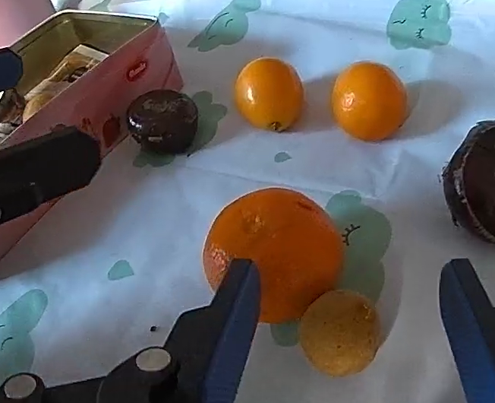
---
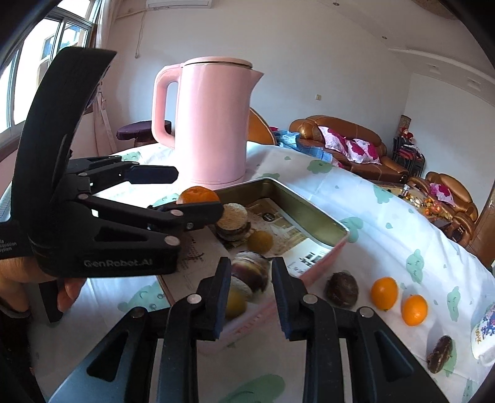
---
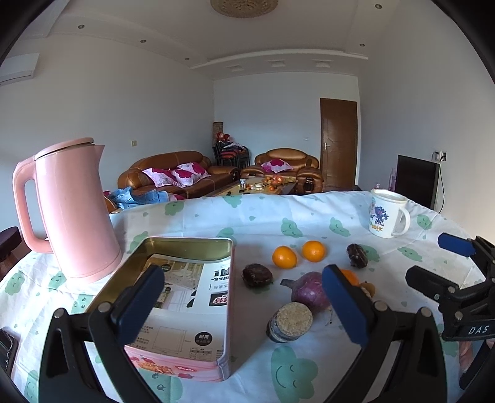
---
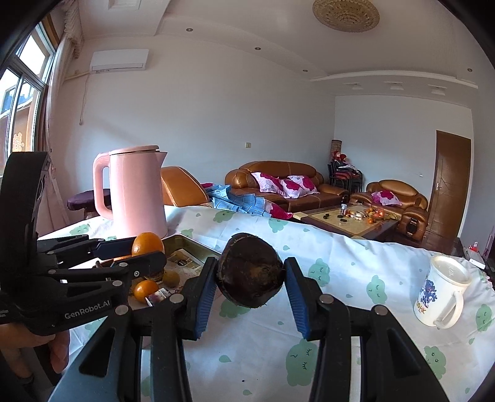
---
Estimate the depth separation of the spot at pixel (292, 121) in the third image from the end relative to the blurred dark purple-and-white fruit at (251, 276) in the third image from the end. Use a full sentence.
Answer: The spot at pixel (292, 121) in the third image from the end is farther from the camera than the blurred dark purple-and-white fruit at (251, 276) in the third image from the end by 2304mm.
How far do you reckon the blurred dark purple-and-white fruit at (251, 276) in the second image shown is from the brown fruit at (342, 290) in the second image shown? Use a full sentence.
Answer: Between the blurred dark purple-and-white fruit at (251, 276) in the second image shown and the brown fruit at (342, 290) in the second image shown, the distance is 95mm.
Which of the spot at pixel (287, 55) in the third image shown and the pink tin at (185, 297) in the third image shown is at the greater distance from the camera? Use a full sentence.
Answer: Between the spot at pixel (287, 55) in the third image shown and the pink tin at (185, 297) in the third image shown, the greater distance from the camera belongs to the spot at pixel (287, 55) in the third image shown.
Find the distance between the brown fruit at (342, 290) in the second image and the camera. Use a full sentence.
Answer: Looking through the camera, the brown fruit at (342, 290) in the second image is about 163mm away.
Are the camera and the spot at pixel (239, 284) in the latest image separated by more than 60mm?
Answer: yes
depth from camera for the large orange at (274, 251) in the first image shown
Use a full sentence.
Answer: From the lens, the large orange at (274, 251) in the first image shown is about 146mm away.
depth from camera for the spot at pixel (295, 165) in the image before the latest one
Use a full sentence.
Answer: The spot at pixel (295, 165) in the image before the latest one lies at roughly 3582mm from the camera.
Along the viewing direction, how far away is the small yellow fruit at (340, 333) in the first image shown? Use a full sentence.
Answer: The camera depth at the small yellow fruit at (340, 333) in the first image shown is 133mm.
